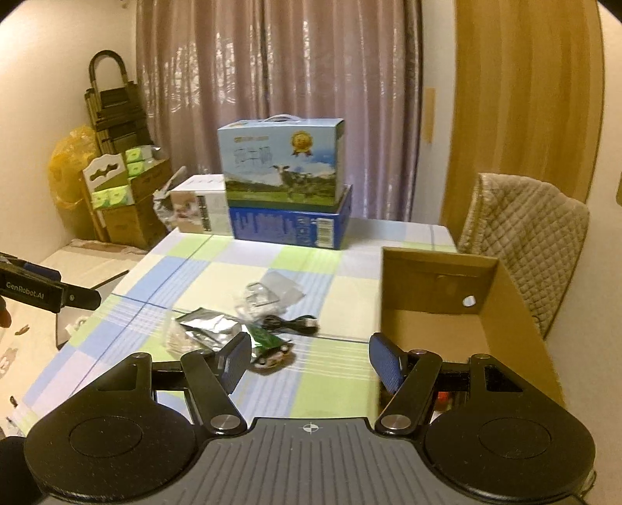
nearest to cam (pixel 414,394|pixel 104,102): pixel 414,394
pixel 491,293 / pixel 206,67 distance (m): 1.85
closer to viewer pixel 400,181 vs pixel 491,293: pixel 491,293
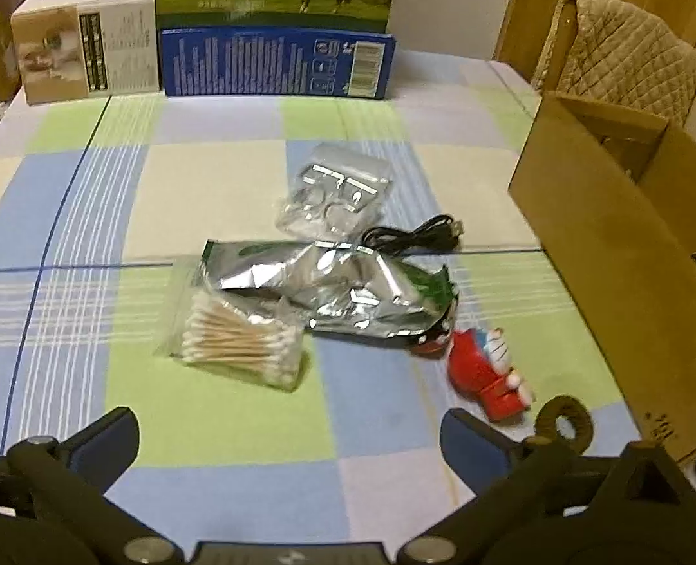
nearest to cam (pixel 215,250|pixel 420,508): pixel 420,508
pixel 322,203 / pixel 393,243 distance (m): 0.07
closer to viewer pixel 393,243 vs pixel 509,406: pixel 509,406
